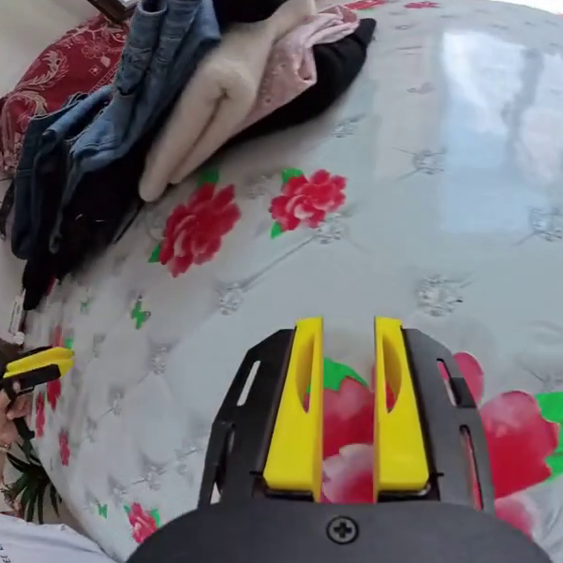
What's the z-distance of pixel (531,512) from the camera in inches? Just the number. 3
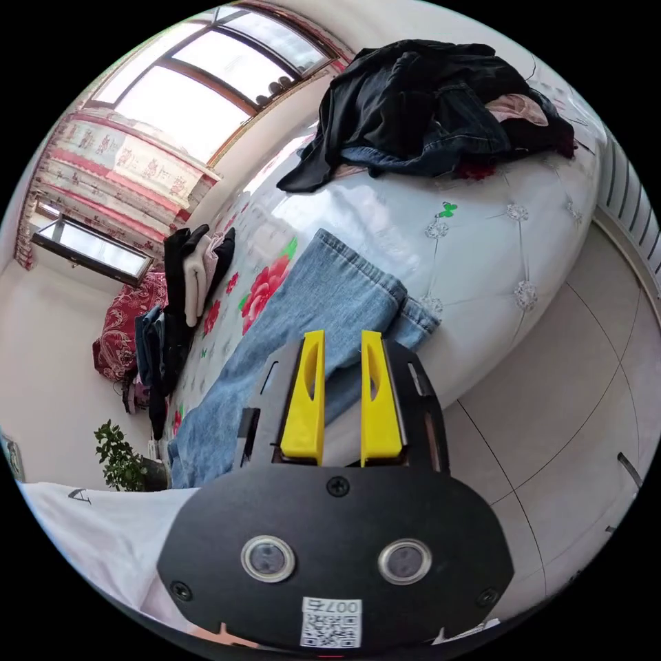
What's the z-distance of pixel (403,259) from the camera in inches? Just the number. 9
